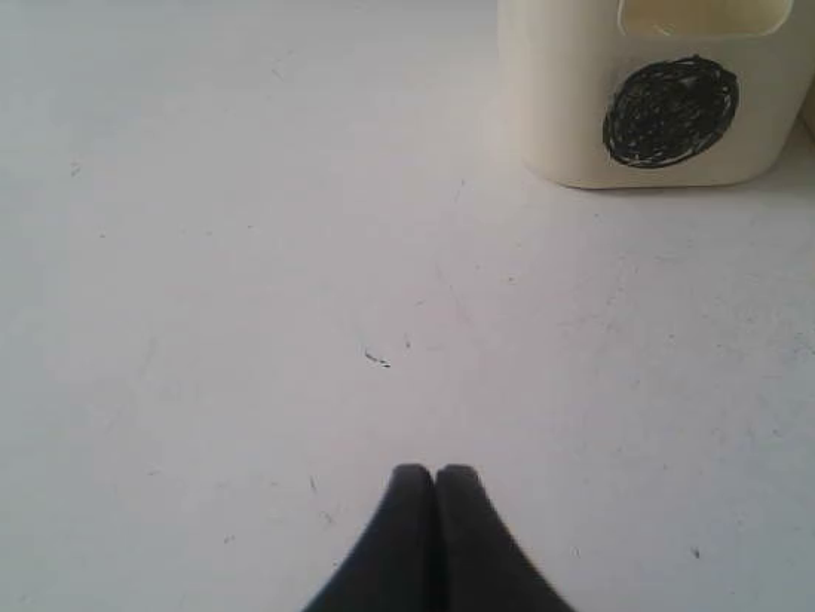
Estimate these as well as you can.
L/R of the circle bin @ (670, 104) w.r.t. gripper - Right.
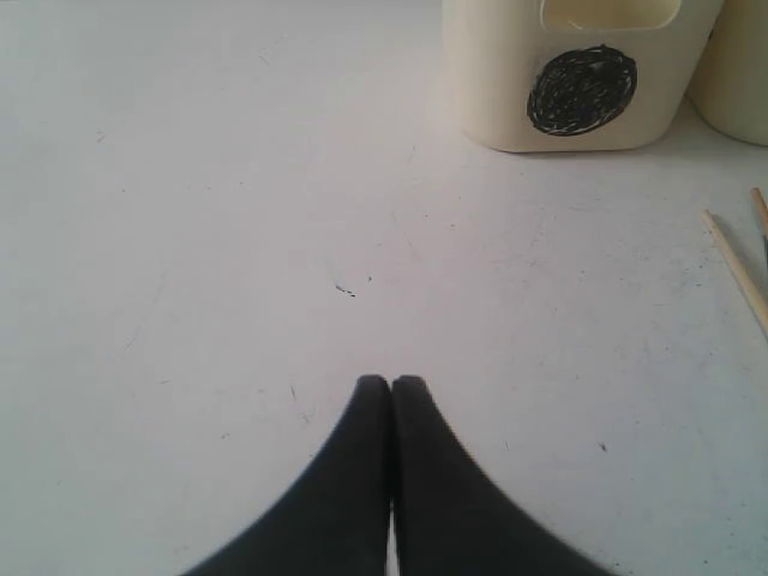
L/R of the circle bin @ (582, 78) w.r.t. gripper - Right.
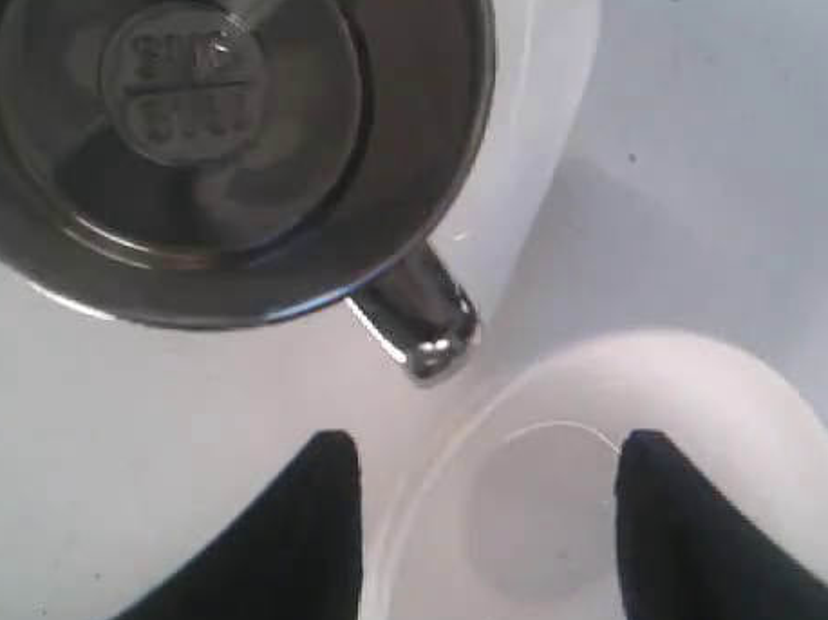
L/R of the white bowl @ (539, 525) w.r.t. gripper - Right.
